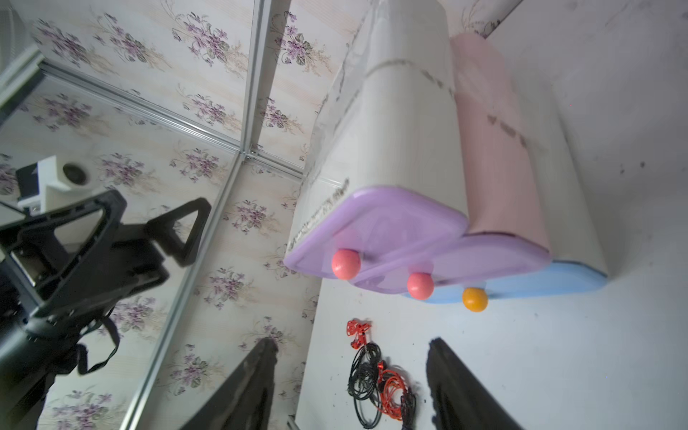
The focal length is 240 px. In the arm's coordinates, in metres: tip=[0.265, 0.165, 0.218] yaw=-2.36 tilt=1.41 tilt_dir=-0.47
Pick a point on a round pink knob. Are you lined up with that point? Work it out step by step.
Round pink knob: at (347, 258)
Where the gripper would land, going straight down: (623, 398)
Offset right in the image ≈ -0.047 m
Offset up in the image ≈ 0.073 m
Image right, in the arm's axes = (cos(yaw), sin(yaw)) = (cos(-2.36), sin(-2.36)) = (-0.710, -0.704)
Image up, in the arm's axes = (-sin(yaw), cos(yaw)) = (0.704, -0.710)
Move = offset right × image right + offset up × image up = -0.047 × (-0.710, -0.704) + 0.073 × (0.704, -0.710) = (0.085, -0.019) m
Goal = tip + move = (0.265, 0.165) + (0.085, -0.019) = (0.350, 0.146) m
Distance to move = √(0.085² + (-0.019)²) = 0.087 m
Lined up (within 0.02 m)? 0.087 ≥ 0.02, so no
